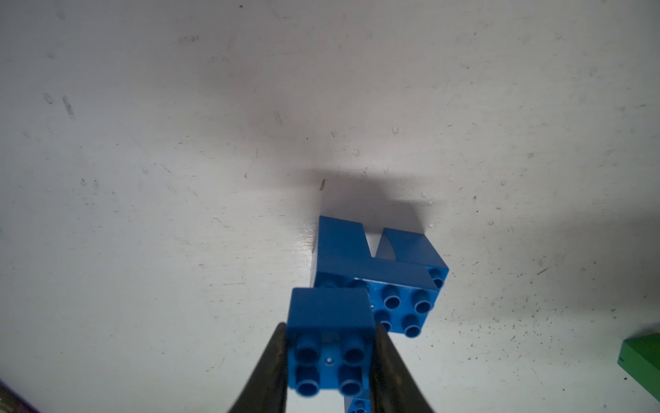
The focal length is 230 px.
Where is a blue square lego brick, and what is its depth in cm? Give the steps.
Pixel: (331, 326)
Endpoints: (287, 342), (373, 342)
Apparent size = 373 - 287 = 86 px
True size: about 3.1 cm
Depth = focal length * true size / apparent size = 230 * 3.1 / 86 = 8.3 cm
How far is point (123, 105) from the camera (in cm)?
13.6
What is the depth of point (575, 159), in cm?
15.0
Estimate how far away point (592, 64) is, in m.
0.131
